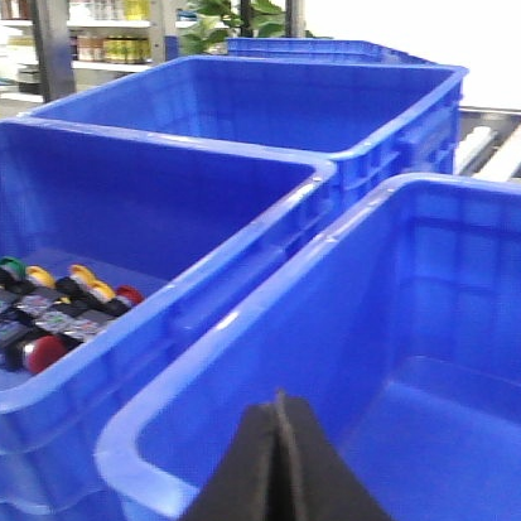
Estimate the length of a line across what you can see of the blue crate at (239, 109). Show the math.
Actual size ≈ 48.9 cm
Edges: (32, 116), (456, 134)
Apparent size = √((456 − 32)² + (134 − 116)²) = 424 px
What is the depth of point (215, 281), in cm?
37.5
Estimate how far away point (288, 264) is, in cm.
35.8
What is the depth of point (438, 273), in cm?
47.5
